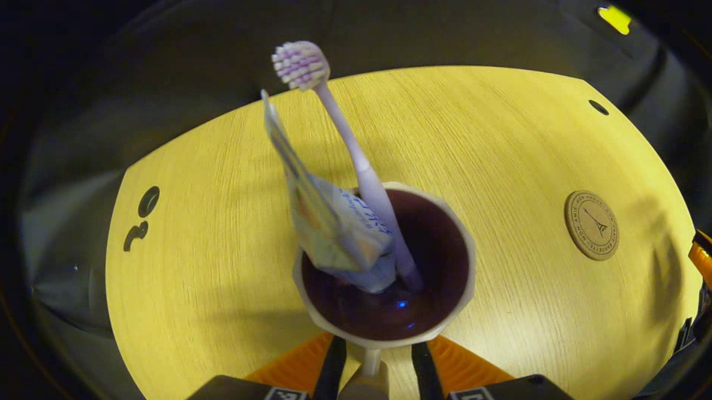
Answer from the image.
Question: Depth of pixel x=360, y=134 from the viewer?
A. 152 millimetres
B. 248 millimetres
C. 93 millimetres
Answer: B. 248 millimetres

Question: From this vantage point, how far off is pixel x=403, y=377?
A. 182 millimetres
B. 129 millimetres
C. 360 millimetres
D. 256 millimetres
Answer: B. 129 millimetres

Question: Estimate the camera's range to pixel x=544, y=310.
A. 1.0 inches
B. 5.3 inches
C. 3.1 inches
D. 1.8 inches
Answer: B. 5.3 inches

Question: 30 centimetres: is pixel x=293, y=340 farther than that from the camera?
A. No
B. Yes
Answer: A. No

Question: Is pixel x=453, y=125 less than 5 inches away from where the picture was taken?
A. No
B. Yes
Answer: A. No

